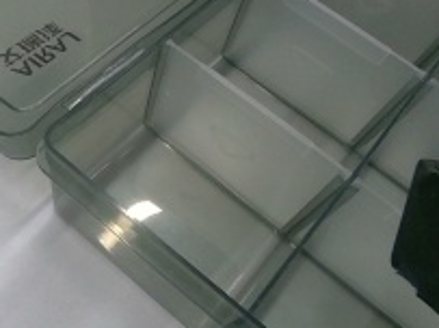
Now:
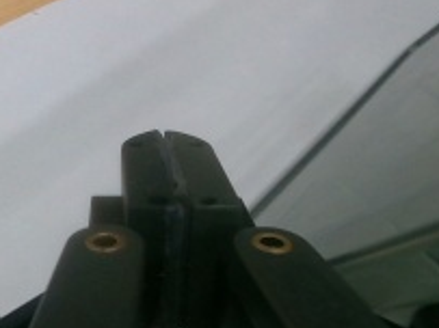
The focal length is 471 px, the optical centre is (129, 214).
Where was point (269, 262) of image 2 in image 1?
on the gripper
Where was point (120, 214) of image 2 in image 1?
on the gripper
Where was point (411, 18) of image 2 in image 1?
out of view
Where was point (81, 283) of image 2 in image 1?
on the gripper
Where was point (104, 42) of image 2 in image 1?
out of view
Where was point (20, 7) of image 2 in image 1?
out of view
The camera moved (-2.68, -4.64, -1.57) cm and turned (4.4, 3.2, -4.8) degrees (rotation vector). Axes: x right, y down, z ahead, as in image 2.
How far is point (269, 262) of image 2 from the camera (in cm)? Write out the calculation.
In image 1: it moves with the camera, so can't triangulate
Estimated depth: about 7.6 cm
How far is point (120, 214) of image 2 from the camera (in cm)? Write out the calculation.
In image 1: it moves with the camera, so can't triangulate
Estimated depth: about 9.7 cm
